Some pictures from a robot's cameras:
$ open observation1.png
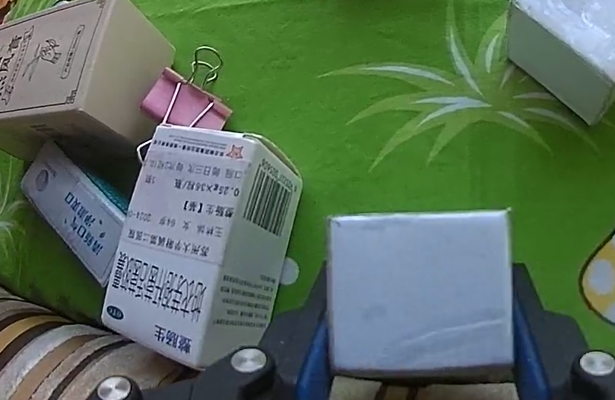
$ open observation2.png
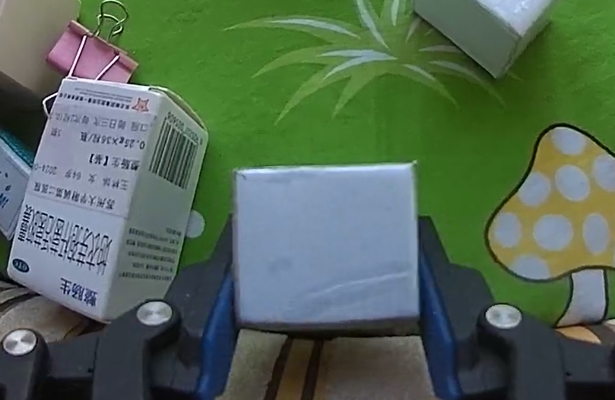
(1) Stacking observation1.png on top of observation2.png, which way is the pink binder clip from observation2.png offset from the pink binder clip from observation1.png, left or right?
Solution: left
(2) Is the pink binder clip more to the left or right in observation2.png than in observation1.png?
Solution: left
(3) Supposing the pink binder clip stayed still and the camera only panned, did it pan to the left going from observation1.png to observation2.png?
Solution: no
